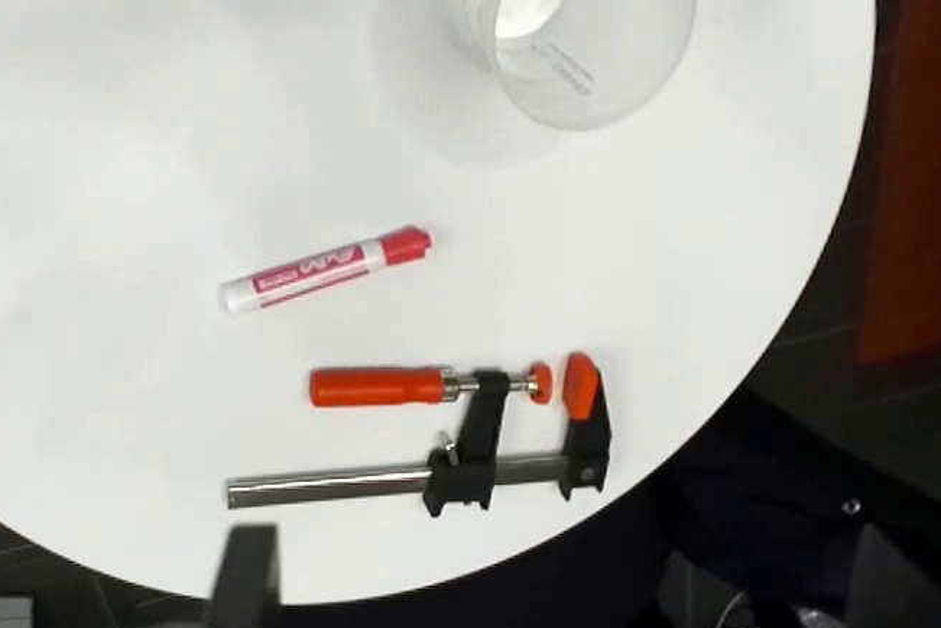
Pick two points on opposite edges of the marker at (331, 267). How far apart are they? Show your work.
Actual size ≈ 12.5 cm
Edges: (222, 301), (430, 238)
Apparent size = √((430 − 222)² + (301 − 238)²) = 217 px
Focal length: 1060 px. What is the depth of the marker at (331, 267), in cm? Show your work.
Depth = focal length × actual size ÷ apparent size = 1060 × 12.5 ÷ 217 = 61.1 cm
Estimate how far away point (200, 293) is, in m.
0.606
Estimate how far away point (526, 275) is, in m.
0.647
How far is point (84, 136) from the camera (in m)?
0.542
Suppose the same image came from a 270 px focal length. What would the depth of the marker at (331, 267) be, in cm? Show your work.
Depth = focal length × actual size ÷ apparent size = 270 × 12.5 ÷ 217 = 15.6 cm
